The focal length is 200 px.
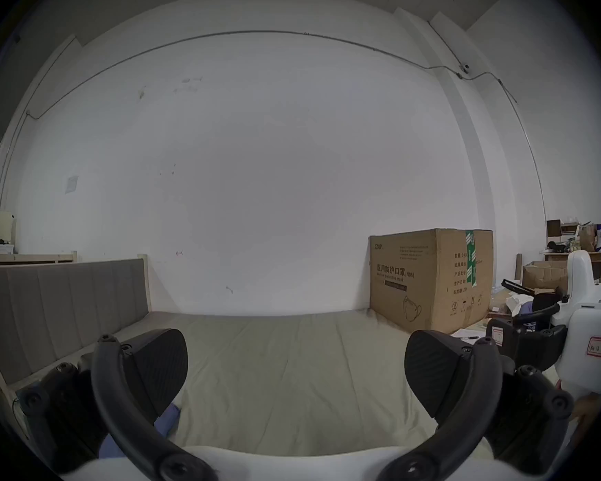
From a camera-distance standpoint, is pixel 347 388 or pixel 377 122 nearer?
pixel 347 388

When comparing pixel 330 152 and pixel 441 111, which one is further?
pixel 441 111

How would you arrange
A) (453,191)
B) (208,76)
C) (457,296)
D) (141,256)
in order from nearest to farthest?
(457,296) < (141,256) < (208,76) < (453,191)

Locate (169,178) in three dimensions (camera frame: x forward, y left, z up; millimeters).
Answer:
(1085, 883, 417)

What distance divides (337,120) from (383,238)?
36.91 inches

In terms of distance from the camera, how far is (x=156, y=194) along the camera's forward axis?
106.4cm

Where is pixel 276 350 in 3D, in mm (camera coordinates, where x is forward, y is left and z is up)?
(702, 96, -445)

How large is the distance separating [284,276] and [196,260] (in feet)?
1.844

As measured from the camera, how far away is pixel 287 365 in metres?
0.601

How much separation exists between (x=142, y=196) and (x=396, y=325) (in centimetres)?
177.6

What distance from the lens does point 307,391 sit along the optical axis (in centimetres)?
45.2

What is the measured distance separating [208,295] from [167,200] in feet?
2.232

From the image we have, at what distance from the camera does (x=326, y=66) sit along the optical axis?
1292 millimetres

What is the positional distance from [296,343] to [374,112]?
1.726m

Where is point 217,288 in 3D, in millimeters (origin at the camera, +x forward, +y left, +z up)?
(1118, 512, -299)

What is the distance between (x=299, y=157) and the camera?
4.020ft

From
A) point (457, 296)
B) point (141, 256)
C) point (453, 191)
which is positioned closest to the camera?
point (457, 296)

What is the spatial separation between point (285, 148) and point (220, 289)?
3.283 feet

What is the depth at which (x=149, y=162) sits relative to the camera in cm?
105.2

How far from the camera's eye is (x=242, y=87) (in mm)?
1183

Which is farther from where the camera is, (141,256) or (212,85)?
(212,85)

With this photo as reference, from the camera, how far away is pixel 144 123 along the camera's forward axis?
1.036 meters

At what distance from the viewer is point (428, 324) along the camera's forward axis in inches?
26.97
